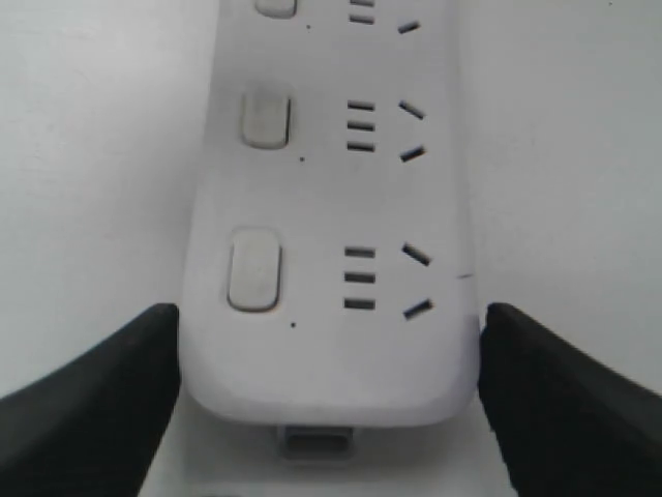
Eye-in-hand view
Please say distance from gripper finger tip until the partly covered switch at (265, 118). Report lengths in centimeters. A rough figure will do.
6 cm
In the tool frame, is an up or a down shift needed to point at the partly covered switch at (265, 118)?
up
